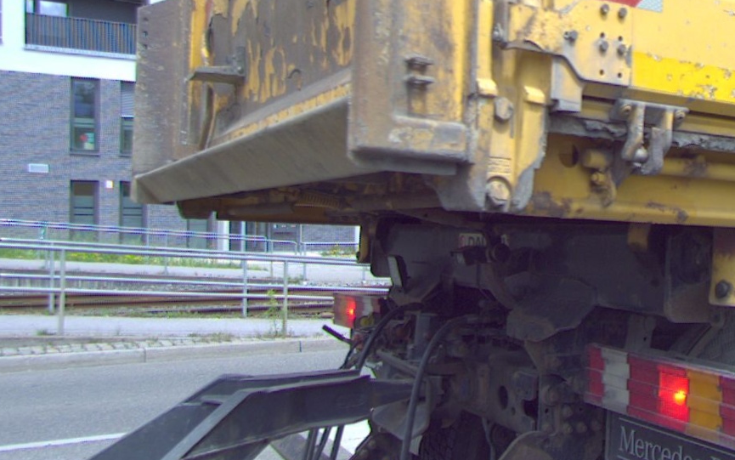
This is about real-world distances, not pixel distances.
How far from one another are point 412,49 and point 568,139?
39 cm

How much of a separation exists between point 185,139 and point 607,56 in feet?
7.64

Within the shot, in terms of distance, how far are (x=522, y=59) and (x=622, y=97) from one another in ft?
0.64

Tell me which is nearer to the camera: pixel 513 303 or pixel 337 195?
pixel 337 195

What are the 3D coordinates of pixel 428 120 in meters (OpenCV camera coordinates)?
(0.11, -0.18, 1.42)

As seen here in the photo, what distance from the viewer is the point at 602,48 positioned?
4.77ft

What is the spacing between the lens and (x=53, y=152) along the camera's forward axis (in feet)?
99.0

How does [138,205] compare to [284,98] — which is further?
[138,205]

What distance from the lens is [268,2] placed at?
99.7 inches

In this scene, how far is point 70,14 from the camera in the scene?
30241 mm

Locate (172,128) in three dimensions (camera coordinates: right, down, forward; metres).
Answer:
(-0.75, -0.38, 3.45)

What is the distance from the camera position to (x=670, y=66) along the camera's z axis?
56.3 inches

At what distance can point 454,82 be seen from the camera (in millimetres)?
1433

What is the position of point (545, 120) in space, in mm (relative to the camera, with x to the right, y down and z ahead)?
(308, -182, 1407)

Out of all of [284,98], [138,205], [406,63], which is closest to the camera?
[406,63]

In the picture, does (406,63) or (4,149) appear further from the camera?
(4,149)

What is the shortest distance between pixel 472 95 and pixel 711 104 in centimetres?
47

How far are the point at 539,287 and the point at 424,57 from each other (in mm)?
861

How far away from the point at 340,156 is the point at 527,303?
3.67 ft

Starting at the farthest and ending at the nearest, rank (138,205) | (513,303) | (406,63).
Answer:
(138,205) → (513,303) → (406,63)

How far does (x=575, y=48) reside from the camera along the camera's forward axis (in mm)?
1415

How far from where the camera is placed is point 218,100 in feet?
10.5

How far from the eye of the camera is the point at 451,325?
2799 mm
